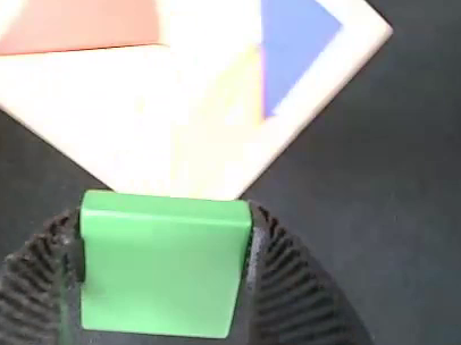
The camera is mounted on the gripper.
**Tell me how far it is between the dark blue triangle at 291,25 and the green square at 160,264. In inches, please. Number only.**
4.7

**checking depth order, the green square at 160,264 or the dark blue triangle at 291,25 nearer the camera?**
green square

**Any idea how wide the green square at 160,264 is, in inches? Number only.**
1.5

